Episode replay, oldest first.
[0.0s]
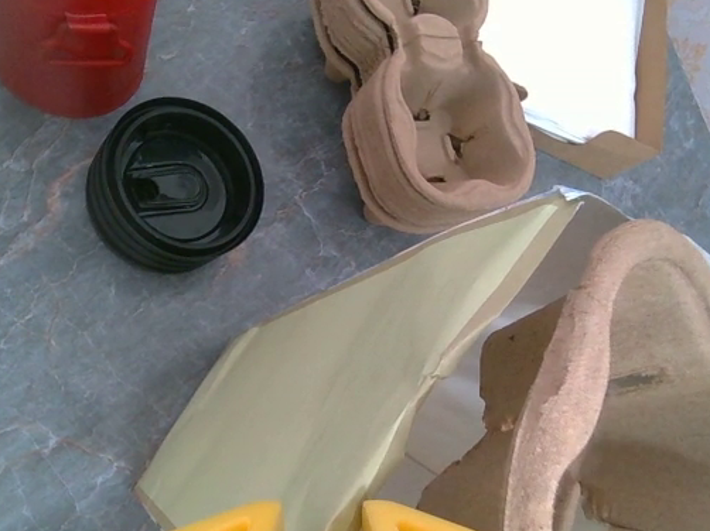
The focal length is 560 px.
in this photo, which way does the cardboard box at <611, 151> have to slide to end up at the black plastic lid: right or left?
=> Left
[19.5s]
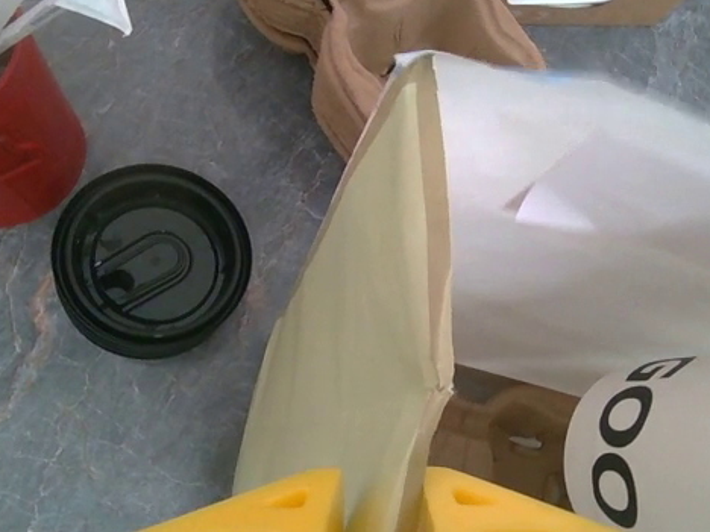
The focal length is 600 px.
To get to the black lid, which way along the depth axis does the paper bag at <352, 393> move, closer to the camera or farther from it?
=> Farther
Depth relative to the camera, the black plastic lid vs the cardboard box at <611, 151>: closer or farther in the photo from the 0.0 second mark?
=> Closer
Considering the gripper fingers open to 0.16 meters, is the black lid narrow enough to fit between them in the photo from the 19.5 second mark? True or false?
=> True
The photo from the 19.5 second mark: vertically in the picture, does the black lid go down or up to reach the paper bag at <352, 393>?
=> Down
